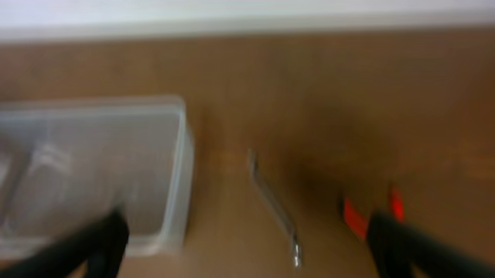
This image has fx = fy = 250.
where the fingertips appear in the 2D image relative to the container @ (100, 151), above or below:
below
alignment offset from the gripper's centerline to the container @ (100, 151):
left: 246 mm and down: 125 mm
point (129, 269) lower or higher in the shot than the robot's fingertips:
lower
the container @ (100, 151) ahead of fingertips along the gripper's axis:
300 mm
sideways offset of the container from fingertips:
left: 246 mm
